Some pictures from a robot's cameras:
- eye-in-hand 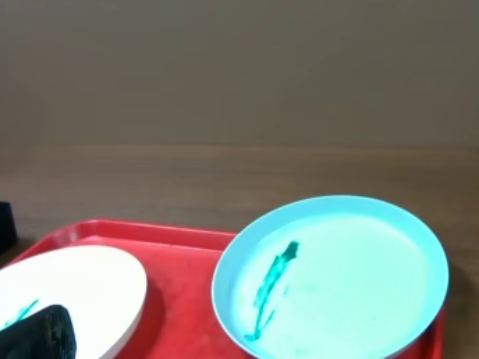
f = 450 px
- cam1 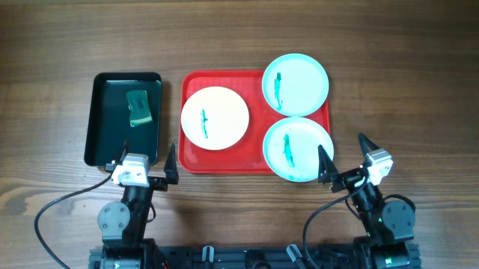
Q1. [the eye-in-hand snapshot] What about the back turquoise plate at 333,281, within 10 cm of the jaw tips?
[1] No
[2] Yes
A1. [1]

